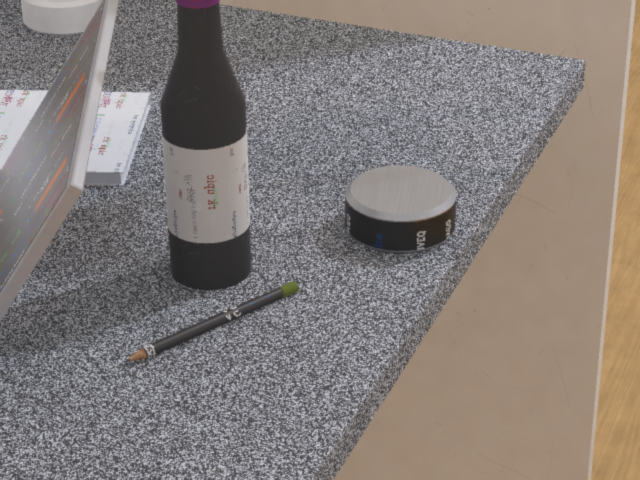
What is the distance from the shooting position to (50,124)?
1195 mm

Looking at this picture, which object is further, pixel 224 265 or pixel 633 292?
pixel 633 292

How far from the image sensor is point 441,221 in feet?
4.107

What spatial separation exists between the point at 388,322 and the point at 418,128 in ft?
1.004

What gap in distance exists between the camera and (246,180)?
119.4 cm

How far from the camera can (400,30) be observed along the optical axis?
5.842ft

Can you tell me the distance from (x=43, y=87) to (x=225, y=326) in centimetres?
43.7

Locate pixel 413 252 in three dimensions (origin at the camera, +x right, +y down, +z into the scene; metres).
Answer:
(0.070, 0.009, 1.255)

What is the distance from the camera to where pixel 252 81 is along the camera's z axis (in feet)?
4.999

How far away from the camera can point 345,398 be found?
1099mm

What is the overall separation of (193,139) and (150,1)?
57.0 centimetres

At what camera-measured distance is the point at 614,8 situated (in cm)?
167.5

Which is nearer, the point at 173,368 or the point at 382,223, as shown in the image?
the point at 173,368

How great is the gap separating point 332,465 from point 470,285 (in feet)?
2.827

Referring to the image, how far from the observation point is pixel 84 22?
1611mm

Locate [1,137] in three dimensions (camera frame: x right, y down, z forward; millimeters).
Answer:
(-268, -86, 1402)

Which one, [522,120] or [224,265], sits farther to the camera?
[522,120]
